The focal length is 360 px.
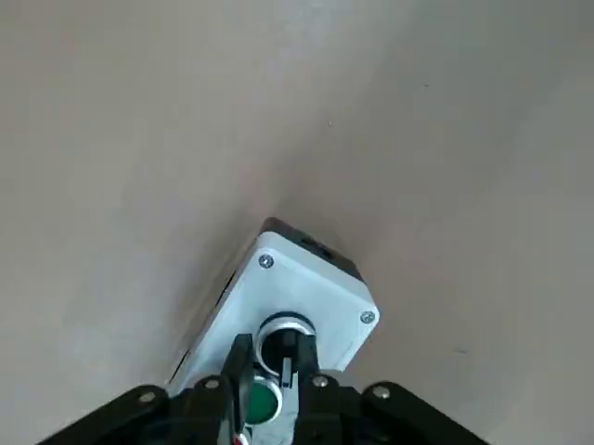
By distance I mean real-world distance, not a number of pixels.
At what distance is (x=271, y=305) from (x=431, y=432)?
9.8 centimetres

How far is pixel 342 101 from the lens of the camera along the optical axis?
8.47 inches

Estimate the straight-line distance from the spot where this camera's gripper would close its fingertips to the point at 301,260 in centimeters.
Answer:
4.2

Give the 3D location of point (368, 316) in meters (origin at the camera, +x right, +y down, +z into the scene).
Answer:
(0.034, 0.045, 0.175)

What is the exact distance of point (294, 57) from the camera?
0.209 meters

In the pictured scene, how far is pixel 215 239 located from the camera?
0.233 metres

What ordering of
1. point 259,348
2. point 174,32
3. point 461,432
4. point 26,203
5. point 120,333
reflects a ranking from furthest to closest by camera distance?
point 120,333, point 26,203, point 174,32, point 259,348, point 461,432

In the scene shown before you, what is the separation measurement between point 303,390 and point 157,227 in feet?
0.532

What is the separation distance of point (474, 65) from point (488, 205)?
8.7cm

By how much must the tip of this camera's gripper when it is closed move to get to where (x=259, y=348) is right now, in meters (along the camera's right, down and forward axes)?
(-0.009, 0.003, 0.010)

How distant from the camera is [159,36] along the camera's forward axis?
0.671 ft

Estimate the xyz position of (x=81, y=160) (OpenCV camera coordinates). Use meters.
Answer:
(-0.133, -0.039, 0.219)

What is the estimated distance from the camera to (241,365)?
122 mm

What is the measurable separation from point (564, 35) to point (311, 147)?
0.531 ft

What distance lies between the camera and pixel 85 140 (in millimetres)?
216

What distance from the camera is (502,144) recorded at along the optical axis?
0.733ft

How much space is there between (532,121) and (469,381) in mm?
185

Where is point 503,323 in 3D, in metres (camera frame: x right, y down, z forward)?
(0.145, 0.070, 0.252)

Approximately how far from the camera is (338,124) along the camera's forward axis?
0.218 metres

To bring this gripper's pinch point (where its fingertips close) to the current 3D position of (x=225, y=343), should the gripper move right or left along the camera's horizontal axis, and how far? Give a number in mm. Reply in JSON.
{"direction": "left", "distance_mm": 27}

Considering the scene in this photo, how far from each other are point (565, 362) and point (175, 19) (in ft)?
1.140

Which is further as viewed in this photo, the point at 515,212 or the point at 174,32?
the point at 515,212

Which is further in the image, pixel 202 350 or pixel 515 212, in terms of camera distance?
pixel 515 212

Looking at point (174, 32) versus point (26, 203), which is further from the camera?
point (26, 203)

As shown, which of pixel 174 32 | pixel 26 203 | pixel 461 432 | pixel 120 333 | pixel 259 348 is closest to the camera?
pixel 461 432

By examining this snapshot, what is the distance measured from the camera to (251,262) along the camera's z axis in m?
0.168

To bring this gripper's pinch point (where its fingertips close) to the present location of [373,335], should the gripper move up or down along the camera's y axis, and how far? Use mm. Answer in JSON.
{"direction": "down", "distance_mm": 23}
